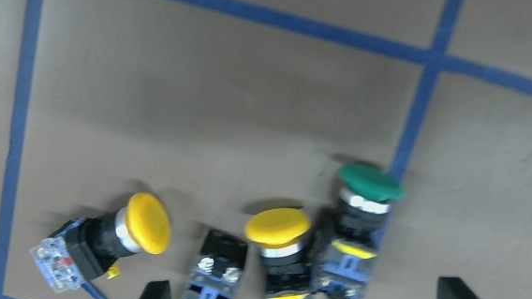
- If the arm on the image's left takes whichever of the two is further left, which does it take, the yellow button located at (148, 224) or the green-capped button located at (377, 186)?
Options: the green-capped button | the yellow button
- the yellow button
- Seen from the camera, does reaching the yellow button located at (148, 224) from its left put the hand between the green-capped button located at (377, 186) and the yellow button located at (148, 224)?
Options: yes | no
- no
